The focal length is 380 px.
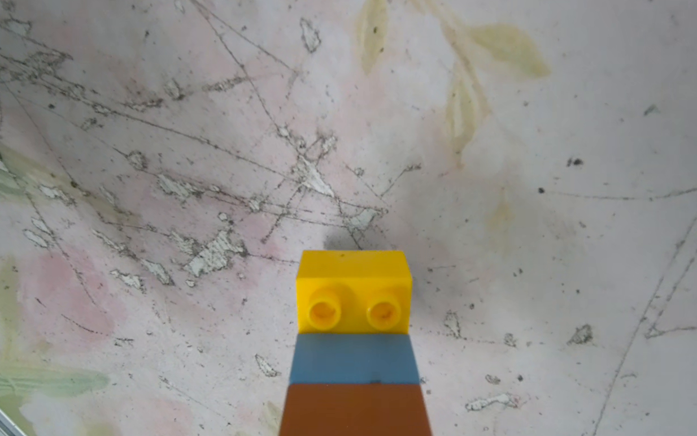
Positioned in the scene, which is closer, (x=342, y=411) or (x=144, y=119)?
(x=342, y=411)

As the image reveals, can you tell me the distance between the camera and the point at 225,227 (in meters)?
0.176

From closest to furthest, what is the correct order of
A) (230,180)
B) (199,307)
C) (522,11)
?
(522,11)
(230,180)
(199,307)

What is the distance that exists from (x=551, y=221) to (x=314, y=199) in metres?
0.093

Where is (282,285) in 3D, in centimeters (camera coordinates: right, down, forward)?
(-3.1, 3.0, 17.7)

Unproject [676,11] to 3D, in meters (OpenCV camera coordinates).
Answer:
(0.099, -0.058, 0.120)

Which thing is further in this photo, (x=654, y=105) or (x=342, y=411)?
(x=654, y=105)

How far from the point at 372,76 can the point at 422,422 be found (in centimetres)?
11.1

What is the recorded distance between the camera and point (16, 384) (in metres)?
0.245

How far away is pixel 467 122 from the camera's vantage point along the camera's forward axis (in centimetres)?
14.1

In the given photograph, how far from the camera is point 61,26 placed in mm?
168

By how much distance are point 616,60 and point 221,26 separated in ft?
0.456

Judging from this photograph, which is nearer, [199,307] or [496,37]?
[496,37]

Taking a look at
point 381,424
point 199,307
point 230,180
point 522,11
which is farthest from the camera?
point 199,307

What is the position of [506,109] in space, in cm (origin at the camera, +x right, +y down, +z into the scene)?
(5.6, -3.5, 13.8)

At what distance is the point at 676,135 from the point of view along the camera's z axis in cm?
12.8

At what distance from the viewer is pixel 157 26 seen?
0.158m

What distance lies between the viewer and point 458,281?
0.517 feet

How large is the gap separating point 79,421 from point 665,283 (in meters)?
0.329

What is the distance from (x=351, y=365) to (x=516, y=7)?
11.7cm

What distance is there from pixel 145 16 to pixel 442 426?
212mm

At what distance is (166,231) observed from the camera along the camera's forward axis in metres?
0.184

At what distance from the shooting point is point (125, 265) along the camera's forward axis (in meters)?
0.196
